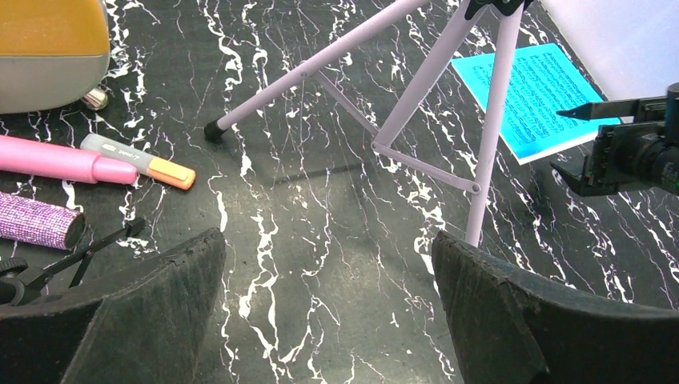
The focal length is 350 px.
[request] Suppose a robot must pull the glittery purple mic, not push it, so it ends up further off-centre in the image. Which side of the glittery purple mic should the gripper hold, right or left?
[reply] Left
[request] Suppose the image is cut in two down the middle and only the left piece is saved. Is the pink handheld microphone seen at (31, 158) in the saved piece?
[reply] Yes
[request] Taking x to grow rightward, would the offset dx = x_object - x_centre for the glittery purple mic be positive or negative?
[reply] Negative
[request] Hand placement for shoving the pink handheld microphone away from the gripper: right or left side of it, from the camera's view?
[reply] Right
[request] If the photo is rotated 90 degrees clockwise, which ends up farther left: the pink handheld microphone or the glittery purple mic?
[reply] The glittery purple mic
